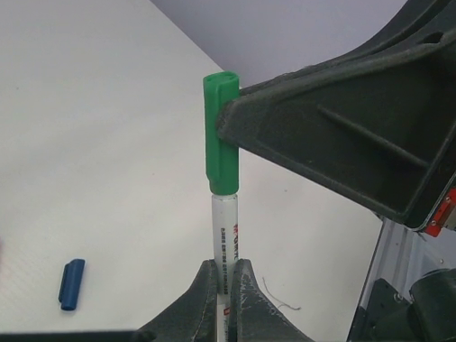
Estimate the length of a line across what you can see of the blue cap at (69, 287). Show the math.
Physical size ≈ 4.1 cm
Edges: (65, 309), (75, 259)
Apparent size = √((75 - 65)² + (309 - 259)²) = 51 px
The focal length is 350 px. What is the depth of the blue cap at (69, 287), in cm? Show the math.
Depth = focal length · physical size / apparent size = 350 · 4.1 / 51 = 28.1 cm
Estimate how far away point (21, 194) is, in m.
0.302
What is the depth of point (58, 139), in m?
0.354
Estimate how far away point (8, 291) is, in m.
0.258
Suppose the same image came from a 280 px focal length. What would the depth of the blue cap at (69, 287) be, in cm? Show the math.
Depth = focal length · physical size / apparent size = 280 · 4.1 / 51 = 22.5 cm
